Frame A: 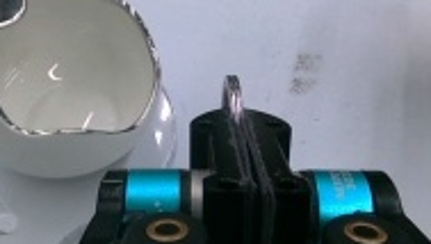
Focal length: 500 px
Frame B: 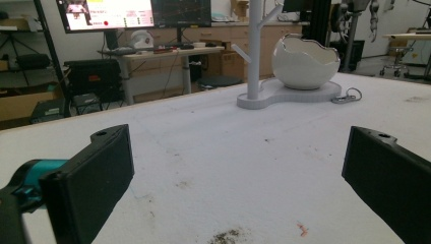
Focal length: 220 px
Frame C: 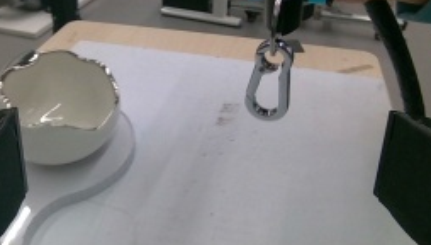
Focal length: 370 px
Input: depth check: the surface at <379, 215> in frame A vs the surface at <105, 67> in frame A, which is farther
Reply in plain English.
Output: Of the surface at <379, 215> in frame A and the surface at <105, 67> in frame A, the camera is farther from the surface at <105, 67> in frame A.
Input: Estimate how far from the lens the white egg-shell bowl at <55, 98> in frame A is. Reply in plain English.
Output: The z-distance from the camera to the white egg-shell bowl at <55, 98> in frame A is 357mm.
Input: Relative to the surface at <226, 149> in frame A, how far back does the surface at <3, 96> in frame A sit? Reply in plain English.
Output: Depth-wise, the surface at <3, 96> in frame A exceeds the surface at <226, 149> in frame A by 230mm.
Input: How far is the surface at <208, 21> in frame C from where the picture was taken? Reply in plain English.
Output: The depth of the surface at <208, 21> in frame C is 2136mm.
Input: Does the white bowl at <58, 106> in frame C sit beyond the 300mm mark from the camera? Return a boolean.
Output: True
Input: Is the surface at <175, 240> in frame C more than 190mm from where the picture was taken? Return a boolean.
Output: True
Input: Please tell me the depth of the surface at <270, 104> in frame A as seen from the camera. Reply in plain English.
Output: Measured from the camera, the surface at <270, 104> in frame A is 417mm away.
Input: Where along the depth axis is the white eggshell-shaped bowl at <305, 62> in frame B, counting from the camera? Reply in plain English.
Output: The white eggshell-shaped bowl at <305, 62> in frame B has a depth from the camera of 407mm.
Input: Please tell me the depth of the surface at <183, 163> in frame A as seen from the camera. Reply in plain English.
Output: Relative to the camera, the surface at <183, 163> in frame A sits at a depth of 371mm.
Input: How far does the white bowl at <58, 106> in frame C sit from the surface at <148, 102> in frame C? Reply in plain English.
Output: Between the surface at <148, 102> in frame C and the white bowl at <58, 106> in frame C, the distance is 128mm.
